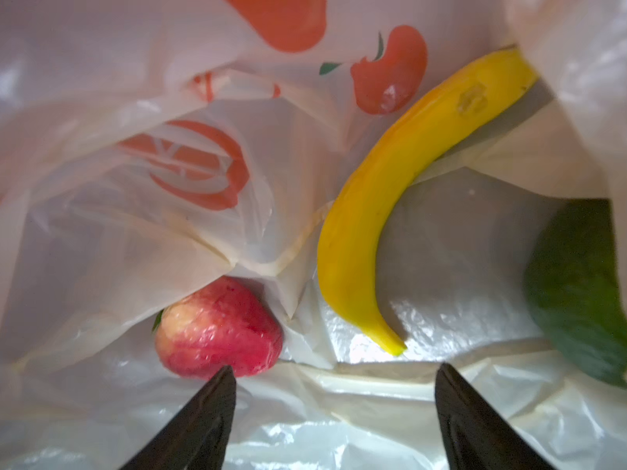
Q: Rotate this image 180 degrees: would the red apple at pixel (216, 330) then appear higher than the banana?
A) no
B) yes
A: B
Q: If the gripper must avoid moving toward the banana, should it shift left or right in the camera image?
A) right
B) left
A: B
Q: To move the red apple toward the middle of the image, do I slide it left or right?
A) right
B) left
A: A
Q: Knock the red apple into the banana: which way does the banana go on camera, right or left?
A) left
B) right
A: B
